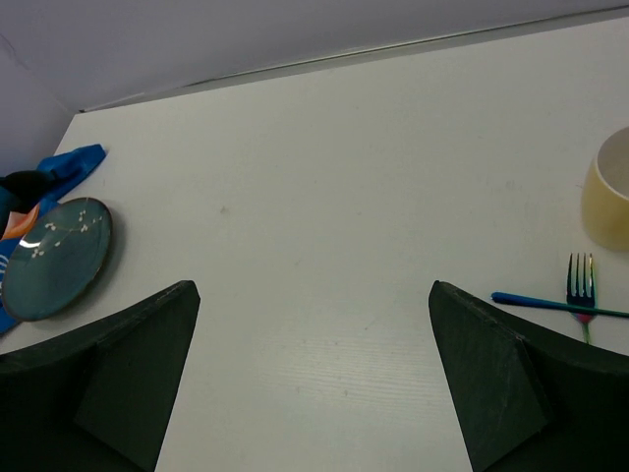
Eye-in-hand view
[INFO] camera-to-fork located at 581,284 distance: 35.4 centimetres
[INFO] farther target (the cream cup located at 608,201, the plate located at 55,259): The plate
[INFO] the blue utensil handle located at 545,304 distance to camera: 35.7 centimetres
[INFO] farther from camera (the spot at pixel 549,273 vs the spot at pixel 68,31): The spot at pixel 68,31
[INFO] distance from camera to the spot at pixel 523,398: 8.1 centimetres
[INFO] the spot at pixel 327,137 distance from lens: 55.2 centimetres
